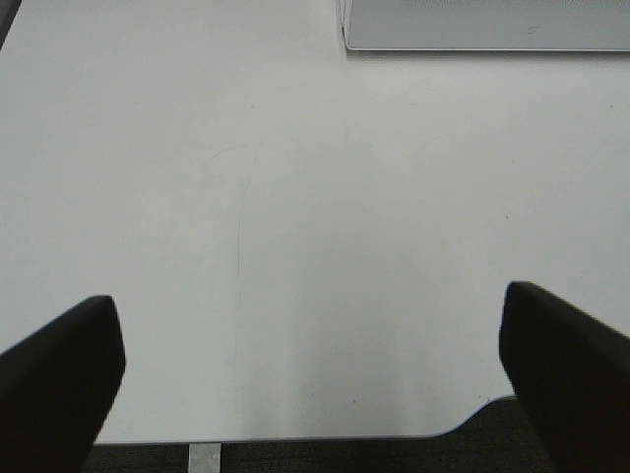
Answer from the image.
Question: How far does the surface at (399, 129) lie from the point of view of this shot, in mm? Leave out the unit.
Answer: 450

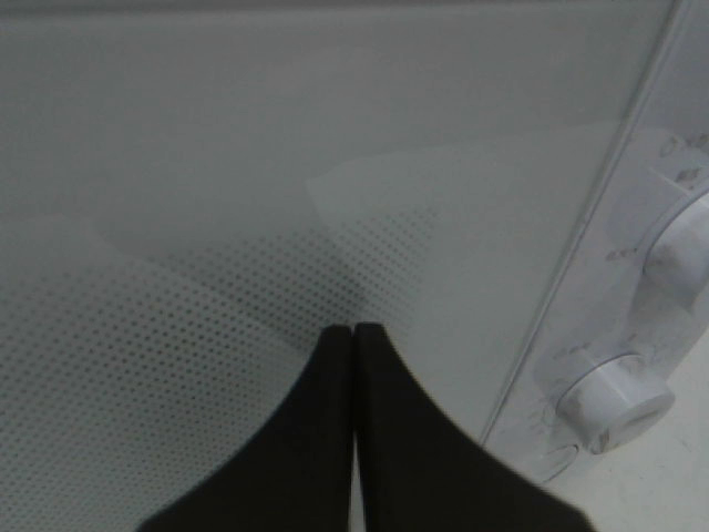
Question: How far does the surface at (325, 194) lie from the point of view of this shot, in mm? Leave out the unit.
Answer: 101

